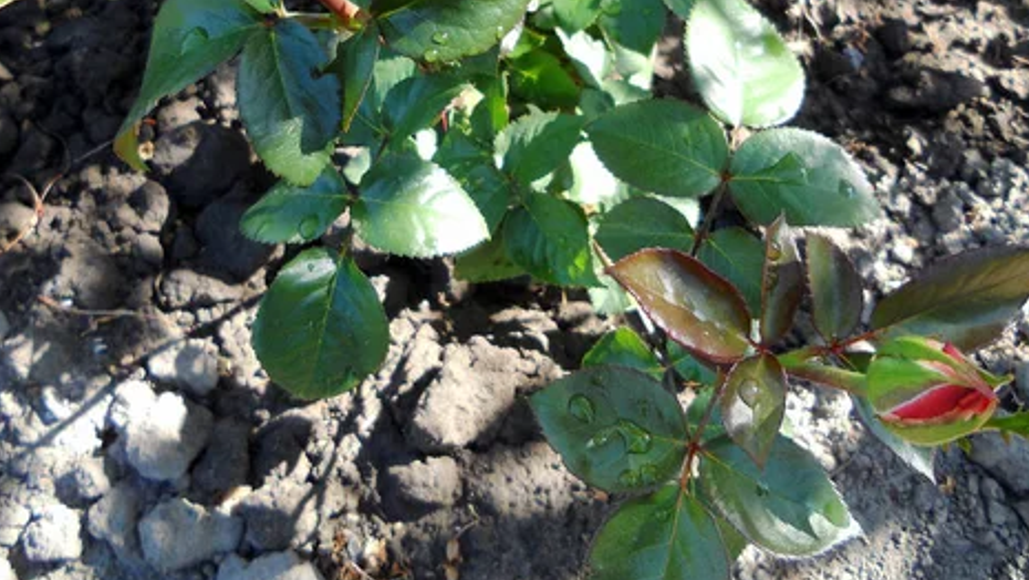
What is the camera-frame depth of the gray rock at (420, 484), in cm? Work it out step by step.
Edge pixels: (379, 488), (462, 488)
Physical size across the line of sight ≈ 2.8 cm
Size in pixels = 462 − 379 = 83 px
Focal length ≈ 1310 px
Distance = focal length × physical size ÷ size in pixels = 1310 × 2.8 ÷ 83 = 44.2 cm
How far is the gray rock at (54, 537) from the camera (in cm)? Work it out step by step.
Edge pixels: (19, 538), (82, 538)
Physical size across the line of sight ≈ 2.2 cm
Size in pixels = 82 − 19 = 63 px
Distance = focal length × physical size ÷ size in pixels = 1310 × 2.2 ÷ 63 = 45.7 cm
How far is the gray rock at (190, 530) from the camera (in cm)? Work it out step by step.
Edge pixels: (138, 533), (242, 533)
Physical size across the line of sight ≈ 3.6 cm
Size in pixels = 242 − 138 = 104 px
Distance = focal length × physical size ÷ size in pixels = 1310 × 3.6 ÷ 104 = 45.3 cm
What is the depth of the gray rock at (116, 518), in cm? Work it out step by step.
Edge pixels: (124, 481), (123, 562)
Physical size across the line of sight ≈ 2.8 cm
Size in pixels = √((124 − 123)² + (562 − 481)²) = 81 px
Distance = focal length × physical size ÷ size in pixels = 1310 × 2.8 ÷ 81 = 45.3 cm
